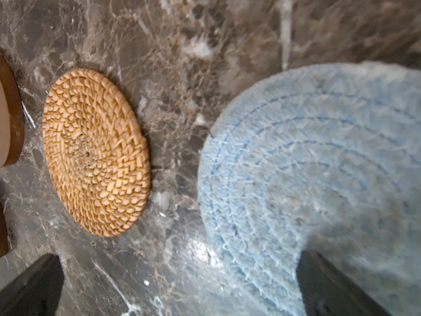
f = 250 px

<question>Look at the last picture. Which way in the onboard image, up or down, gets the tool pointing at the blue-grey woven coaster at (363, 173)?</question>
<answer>Up</answer>
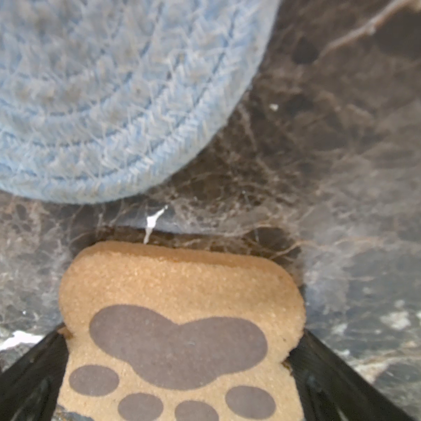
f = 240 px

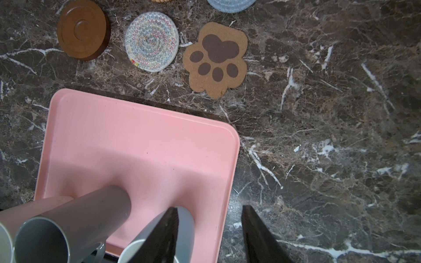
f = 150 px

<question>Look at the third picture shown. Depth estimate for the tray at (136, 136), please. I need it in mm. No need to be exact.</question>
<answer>283mm</answer>
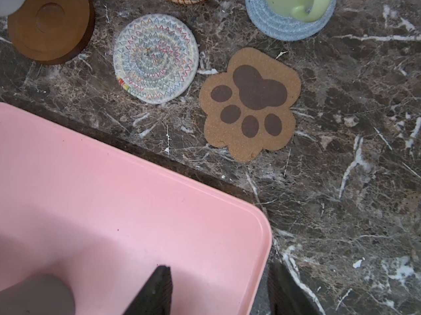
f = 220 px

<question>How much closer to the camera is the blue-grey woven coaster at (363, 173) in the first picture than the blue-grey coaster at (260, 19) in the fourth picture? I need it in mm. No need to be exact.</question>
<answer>190mm</answer>
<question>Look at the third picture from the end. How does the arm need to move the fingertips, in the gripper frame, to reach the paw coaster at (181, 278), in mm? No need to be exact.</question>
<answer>2mm right, 33mm up and 1mm back</answer>
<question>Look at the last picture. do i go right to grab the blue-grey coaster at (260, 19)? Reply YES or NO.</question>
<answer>YES</answer>
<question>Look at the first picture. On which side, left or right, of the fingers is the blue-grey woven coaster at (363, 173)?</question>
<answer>Right</answer>
